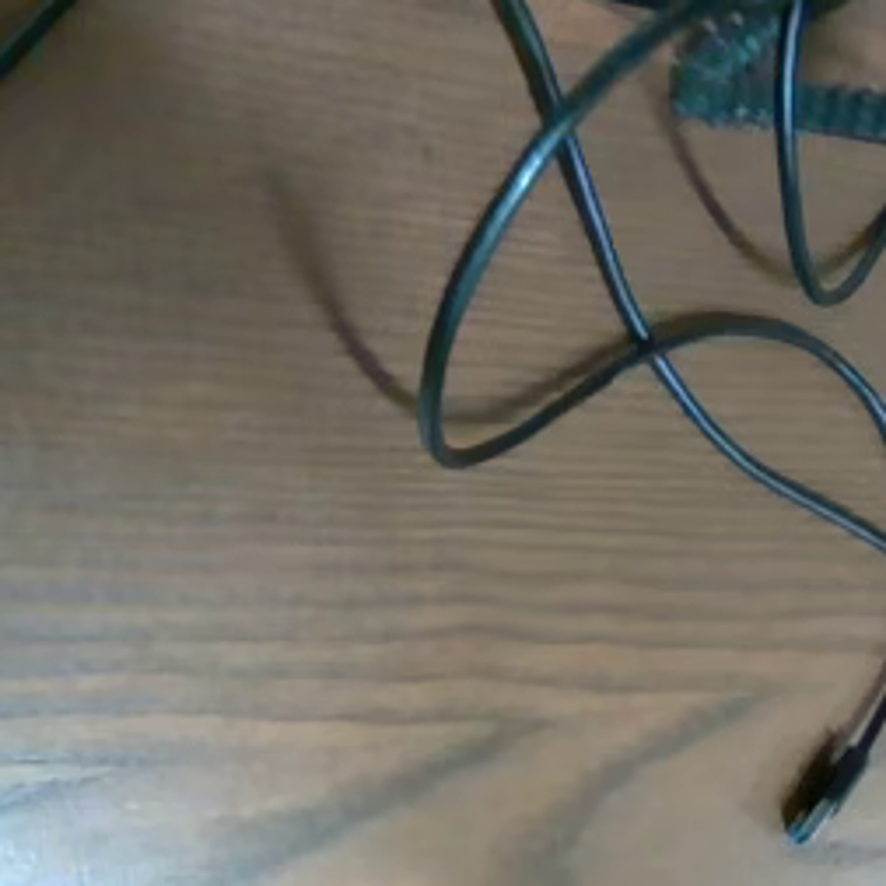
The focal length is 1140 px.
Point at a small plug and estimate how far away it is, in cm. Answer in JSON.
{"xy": [838, 768], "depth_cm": 36.0}
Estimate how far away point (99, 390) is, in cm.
24.5
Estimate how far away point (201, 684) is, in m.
0.258
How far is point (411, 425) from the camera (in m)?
0.283
